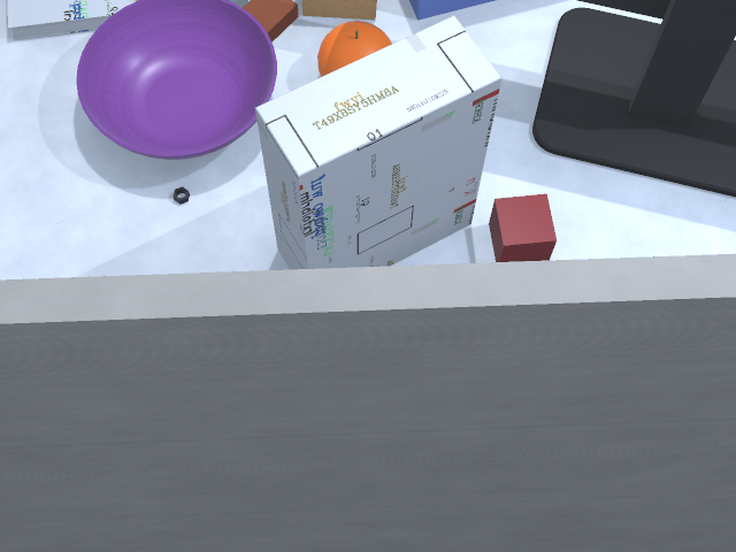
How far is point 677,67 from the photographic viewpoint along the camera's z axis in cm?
87.6

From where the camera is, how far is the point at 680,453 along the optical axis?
66.1 centimetres

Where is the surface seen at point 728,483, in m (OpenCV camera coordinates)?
(0.260, 0.150, 0.745)

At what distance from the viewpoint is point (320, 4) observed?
993mm

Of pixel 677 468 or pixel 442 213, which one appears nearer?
pixel 677 468

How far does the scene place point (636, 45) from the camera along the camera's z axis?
3.240ft

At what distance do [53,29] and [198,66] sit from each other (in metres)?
0.147

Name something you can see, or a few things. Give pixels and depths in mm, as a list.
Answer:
- box (380, 152): 714 mm
- block (273, 15): 987 mm
- bowl (176, 76): 976 mm

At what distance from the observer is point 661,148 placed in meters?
0.939

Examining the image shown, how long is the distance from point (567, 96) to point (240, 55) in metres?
0.309

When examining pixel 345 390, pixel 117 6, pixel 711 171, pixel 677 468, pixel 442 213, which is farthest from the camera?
pixel 117 6

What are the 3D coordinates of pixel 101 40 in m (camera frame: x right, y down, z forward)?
(-0.245, -0.216, 0.947)

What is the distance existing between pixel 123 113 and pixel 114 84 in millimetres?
30

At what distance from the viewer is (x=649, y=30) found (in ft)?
3.265

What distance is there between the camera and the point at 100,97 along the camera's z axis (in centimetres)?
94.0

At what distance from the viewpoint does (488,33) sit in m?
1.004

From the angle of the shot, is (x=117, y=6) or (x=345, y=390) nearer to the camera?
(x=345, y=390)

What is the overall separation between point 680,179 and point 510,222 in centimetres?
17.8
